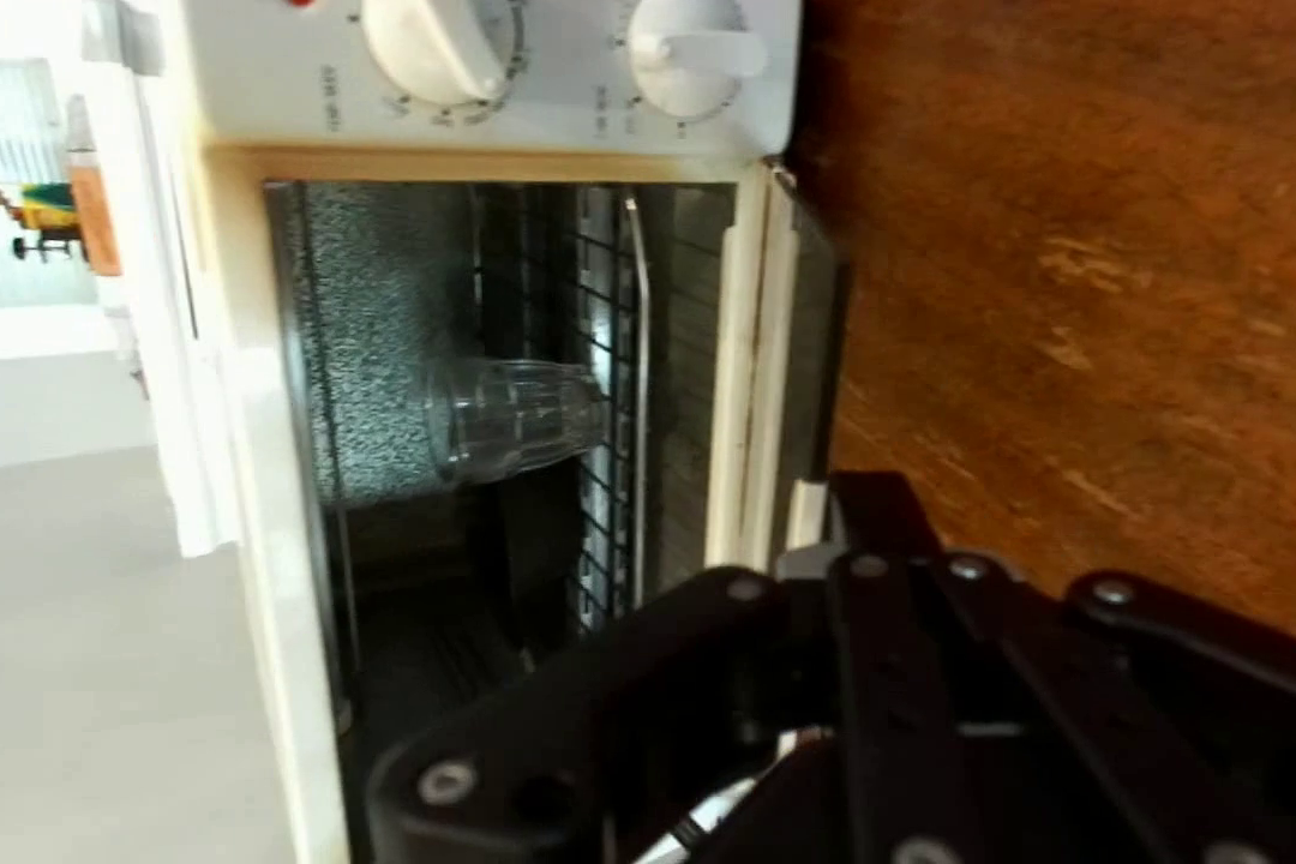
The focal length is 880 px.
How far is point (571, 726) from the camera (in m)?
0.093
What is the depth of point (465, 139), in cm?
24.9
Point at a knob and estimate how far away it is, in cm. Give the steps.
Pixel: (438, 48)
Opposite edges: (371, 54), (496, 54)
Size in the image = 496 − 371 = 125 px
Real size ≈ 3.1 cm
Distance from the camera = focal length × real size / size in the image = 880 × 3.1 / 125 = 21.8 cm
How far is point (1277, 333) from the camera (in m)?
0.195
